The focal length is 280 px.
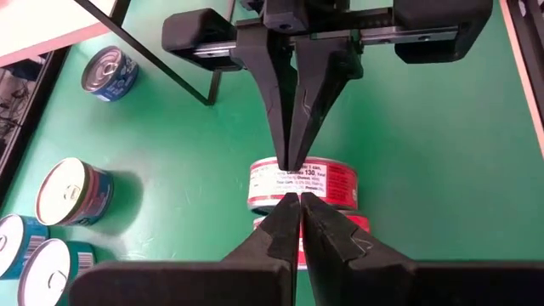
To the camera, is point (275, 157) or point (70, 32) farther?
point (70, 32)

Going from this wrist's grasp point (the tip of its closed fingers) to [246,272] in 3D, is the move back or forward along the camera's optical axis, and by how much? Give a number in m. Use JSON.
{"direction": "back", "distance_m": 0.075}

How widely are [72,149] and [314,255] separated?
49.2 cm

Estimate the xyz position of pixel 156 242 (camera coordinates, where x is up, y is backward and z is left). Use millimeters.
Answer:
(-99, -310, 133)

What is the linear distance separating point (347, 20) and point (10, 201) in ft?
1.929

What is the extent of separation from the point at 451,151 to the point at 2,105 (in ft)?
11.225

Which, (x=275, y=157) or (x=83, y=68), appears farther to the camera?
(x=83, y=68)

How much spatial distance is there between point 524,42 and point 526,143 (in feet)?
0.310

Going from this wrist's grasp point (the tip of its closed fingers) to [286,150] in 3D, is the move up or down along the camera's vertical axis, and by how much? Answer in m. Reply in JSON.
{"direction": "up", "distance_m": 0.022}

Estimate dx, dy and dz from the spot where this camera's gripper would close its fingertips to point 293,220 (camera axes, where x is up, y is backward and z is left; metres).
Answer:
(0.000, 0.031, 0.005)

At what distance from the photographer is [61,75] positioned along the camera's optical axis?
540 mm

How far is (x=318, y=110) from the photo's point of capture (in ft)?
0.541

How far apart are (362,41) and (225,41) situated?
3.67 inches

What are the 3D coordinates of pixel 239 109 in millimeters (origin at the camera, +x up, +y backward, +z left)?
(56, -332, 42)

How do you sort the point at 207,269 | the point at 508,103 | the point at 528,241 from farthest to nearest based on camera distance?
the point at 508,103 > the point at 528,241 > the point at 207,269

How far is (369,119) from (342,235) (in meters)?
0.215

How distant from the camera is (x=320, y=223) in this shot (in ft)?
0.253

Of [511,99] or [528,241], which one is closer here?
[528,241]

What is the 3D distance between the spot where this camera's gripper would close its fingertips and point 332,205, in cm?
7.3

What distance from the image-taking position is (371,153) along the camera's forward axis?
252 mm

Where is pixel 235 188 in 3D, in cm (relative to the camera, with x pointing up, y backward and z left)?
(-3.5, -29.5, 4.1)

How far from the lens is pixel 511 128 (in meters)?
0.215

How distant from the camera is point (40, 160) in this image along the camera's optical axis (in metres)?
0.464

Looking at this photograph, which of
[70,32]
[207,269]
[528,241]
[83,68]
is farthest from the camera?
[83,68]

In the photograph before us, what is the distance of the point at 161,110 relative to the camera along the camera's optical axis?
1.268ft

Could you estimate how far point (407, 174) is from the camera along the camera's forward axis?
233 millimetres

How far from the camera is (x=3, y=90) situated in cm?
245.8
